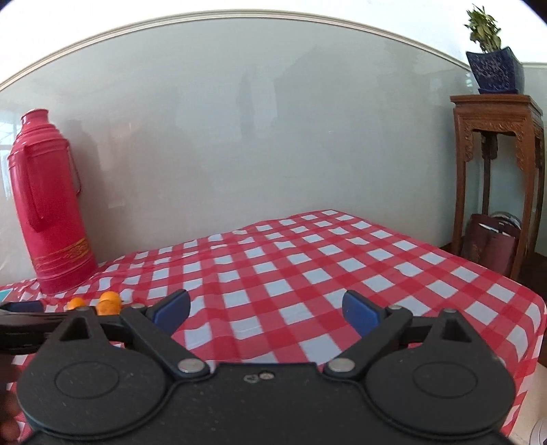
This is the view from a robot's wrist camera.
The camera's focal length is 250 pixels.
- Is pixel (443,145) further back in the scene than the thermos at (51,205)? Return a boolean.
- true
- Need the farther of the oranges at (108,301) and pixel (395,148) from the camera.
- pixel (395,148)
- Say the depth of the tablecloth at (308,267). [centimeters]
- 35.5cm
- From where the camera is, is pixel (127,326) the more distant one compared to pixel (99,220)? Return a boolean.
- false
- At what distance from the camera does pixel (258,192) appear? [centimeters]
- 58.1cm
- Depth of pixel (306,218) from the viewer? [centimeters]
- 57.8cm
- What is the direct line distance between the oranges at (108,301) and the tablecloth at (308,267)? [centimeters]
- 27.2cm
